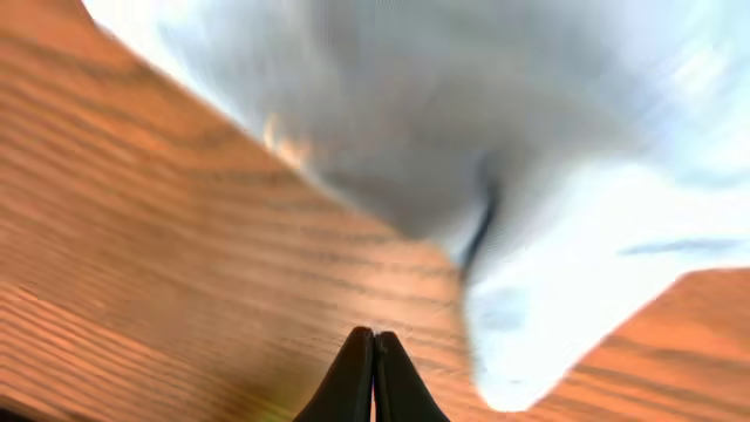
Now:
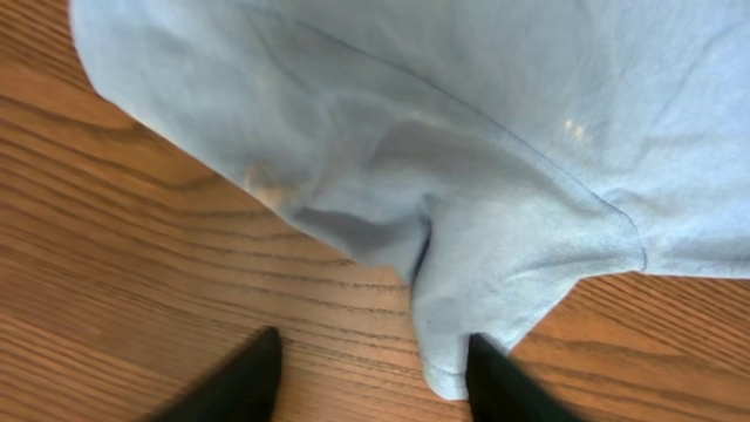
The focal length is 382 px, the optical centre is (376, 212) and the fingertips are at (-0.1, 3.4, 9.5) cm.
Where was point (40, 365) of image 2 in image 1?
[45, 339]
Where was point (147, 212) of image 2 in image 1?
[153, 170]
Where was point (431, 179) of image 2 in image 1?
[499, 136]
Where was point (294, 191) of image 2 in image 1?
[325, 148]
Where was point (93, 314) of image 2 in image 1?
[97, 287]
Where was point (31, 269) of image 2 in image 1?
[32, 233]
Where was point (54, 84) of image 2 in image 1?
[45, 12]
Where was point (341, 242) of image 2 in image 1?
[380, 211]
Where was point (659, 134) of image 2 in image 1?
out of view
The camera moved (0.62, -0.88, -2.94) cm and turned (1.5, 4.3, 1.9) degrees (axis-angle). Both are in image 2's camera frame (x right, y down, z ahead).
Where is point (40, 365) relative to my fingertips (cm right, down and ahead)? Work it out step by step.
Match in image 1: (45, 339)
Lens distortion: small
With the camera's turn undone = (45, 339) rotated by (-1.5, -4.3, -1.9) degrees = (-7, 372)
Disparity in x = -7 - 40 = -47 px
Pixels from centre = -7 - 376 = -383 px
Depth = (focal length * move right - pixels from centre * move ahead) / disparity = (382 * 0.62 - (-383) * (-2.94)) / (-47) = (236.84 - 1126.02) / (-47) = -889.18 / (-47) = 18.9 cm
Right of the camera ≈ -16.8 cm
Down from the camera ≈ 7.7 cm
Offset = (right, down, depth) - fingertips = (-16.8, 7.7, 18.9) - (-0.1, 3.4, 9.5) = (-16.7, 4.3, 9.4) cm
Between the fingers? no
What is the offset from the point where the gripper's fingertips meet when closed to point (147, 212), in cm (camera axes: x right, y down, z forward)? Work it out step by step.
Match in image 1: (153, 170)
Lens distortion: small
With the camera's turn undone = (153, 170) rotated by (-1.5, -4.3, -1.9) degrees = (112, 187)
Disparity in x = 112 - 147 = -35 px
Pixels from centre = 112 - 376 = -264 px
Depth = (focal length * move right - pixels from centre * move ahead) / disparity = (382 * 0.62 - (-264) * (-2.94)) / (-35) = (236.84 - 776.16) / (-35) = -539.32 / (-35) = 15.4 cm
Right of the camera = (x - centre x) * depth / focal length = (147 - 376) * 15.4 / 382 = -9.2 cm
Down from the camera = (y - centre y) * depth / focal length = (212 - 212) * 15.4 / 382 = 0.0 cm
Offset = (right, down, depth) - fingertips = (-9.2, 0.0, 15.4) - (-0.1, 3.4, 9.5) = (-9.1, -3.4, 5.9) cm
Between the fingers? no
